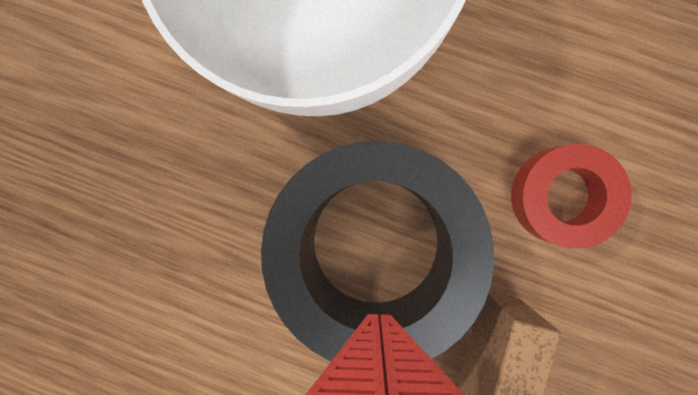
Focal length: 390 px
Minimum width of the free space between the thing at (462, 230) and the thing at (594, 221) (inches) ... 1 inch
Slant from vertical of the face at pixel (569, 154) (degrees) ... 90°
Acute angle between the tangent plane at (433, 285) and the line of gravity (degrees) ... 0°
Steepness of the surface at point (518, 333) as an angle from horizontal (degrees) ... 1°
